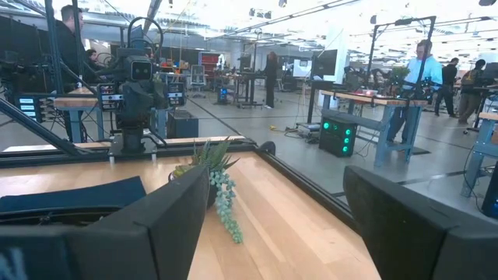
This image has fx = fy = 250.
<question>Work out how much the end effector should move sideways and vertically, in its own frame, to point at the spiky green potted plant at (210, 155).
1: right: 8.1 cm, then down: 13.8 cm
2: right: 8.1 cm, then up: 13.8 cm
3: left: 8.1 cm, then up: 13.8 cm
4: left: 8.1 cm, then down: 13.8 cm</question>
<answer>4</answer>
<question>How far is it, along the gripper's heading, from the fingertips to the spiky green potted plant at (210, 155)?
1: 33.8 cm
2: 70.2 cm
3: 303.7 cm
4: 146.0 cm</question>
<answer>1</answer>
